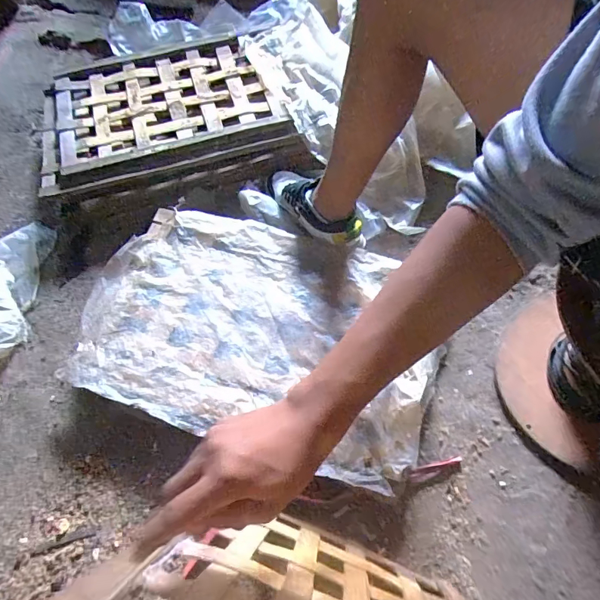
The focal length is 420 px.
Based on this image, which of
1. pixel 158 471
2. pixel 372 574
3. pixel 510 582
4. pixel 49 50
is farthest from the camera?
pixel 49 50

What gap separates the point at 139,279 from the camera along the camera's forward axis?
73.0 cm

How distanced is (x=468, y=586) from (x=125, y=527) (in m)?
0.47

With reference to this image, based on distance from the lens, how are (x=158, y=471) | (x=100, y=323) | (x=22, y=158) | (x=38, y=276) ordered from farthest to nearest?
(x=22, y=158), (x=38, y=276), (x=100, y=323), (x=158, y=471)

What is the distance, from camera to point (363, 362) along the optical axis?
1.028 feet

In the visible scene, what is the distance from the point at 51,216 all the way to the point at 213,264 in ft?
1.17

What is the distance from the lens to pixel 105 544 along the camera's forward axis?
582mm

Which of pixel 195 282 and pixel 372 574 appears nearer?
pixel 372 574

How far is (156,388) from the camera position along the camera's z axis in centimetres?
63.7

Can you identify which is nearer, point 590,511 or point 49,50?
point 590,511

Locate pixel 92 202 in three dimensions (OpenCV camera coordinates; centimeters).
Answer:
(-40.2, -19.0, 80.5)

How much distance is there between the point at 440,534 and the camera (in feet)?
1.92

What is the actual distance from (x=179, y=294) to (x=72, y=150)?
399mm

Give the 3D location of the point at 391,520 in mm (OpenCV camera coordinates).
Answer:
(129, 309, 594)

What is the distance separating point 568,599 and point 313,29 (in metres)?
1.05

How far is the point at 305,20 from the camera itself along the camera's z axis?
908 millimetres

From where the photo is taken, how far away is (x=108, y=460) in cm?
64.0

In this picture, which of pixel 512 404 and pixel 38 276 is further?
pixel 38 276

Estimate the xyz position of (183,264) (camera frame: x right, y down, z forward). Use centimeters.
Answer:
(-20.9, -6.4, 74.6)

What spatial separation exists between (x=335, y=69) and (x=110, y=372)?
0.73 meters

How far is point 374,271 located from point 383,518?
37.7 cm

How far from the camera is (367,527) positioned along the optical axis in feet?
1.93

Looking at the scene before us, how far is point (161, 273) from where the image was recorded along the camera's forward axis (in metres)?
0.74
